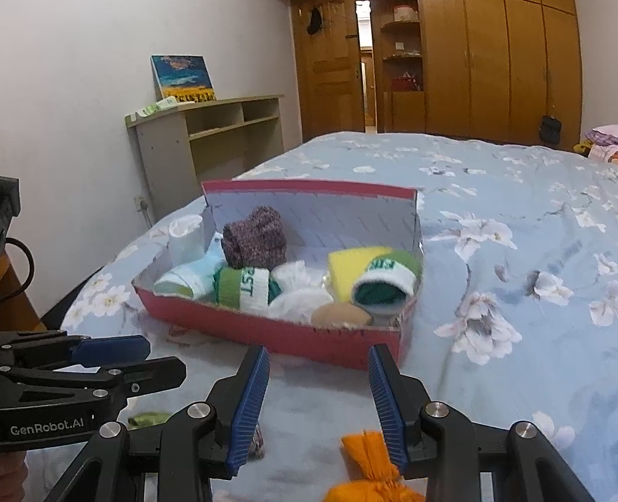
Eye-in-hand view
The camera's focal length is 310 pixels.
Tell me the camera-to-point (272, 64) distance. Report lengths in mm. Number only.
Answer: 2673
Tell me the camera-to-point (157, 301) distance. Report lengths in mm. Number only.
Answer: 281
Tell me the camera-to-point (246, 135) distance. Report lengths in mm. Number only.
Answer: 2303
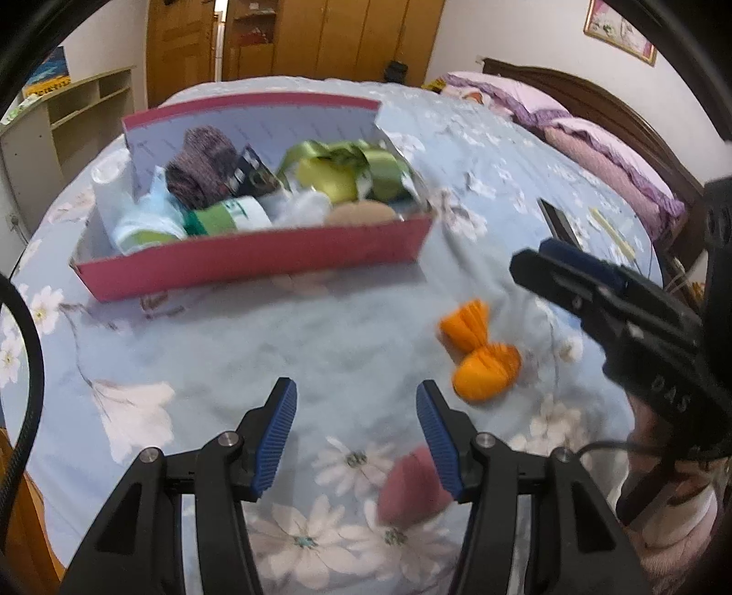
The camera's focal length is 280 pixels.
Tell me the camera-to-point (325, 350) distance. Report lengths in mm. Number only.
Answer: 173
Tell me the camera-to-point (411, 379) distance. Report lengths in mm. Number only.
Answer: 170
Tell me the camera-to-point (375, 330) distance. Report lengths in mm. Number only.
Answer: 186
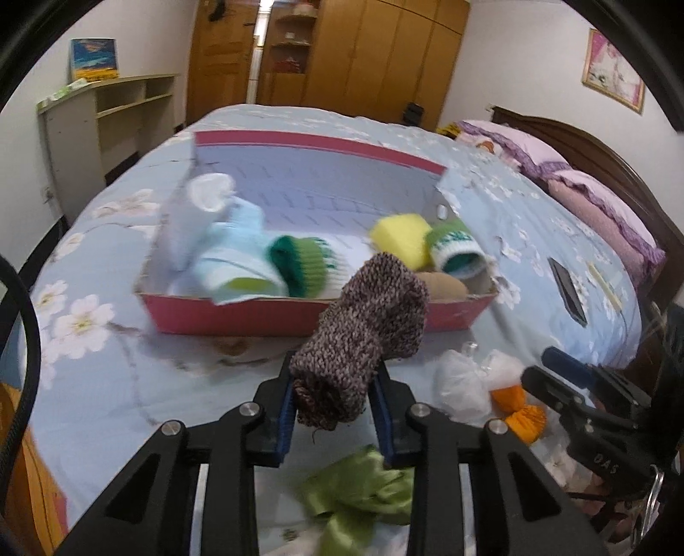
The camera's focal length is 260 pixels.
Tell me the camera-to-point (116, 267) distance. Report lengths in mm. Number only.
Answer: 179
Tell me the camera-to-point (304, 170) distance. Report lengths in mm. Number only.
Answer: 251
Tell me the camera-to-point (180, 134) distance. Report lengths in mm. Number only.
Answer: 519
